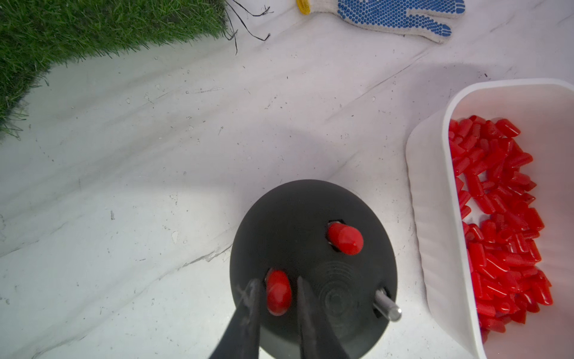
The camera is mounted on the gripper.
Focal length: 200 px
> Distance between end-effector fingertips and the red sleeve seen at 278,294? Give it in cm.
0.7
